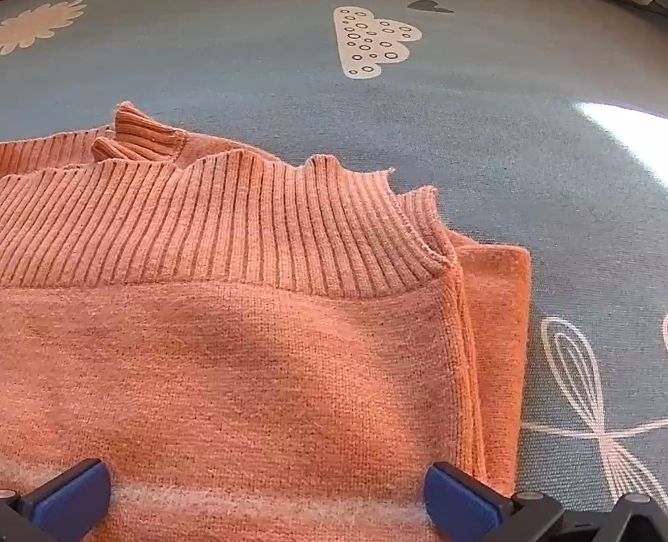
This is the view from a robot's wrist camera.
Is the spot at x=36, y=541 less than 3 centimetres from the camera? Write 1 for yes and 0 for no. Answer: 0
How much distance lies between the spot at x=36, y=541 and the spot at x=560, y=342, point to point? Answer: 20.5 centimetres
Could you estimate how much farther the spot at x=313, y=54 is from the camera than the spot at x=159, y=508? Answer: 21.3 centimetres
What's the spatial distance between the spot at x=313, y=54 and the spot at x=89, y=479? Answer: 31.9 centimetres
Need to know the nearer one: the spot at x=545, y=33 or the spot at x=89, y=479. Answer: the spot at x=89, y=479
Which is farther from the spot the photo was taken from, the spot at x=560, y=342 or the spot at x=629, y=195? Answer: the spot at x=629, y=195
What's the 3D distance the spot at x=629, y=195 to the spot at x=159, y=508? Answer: 29.9 centimetres
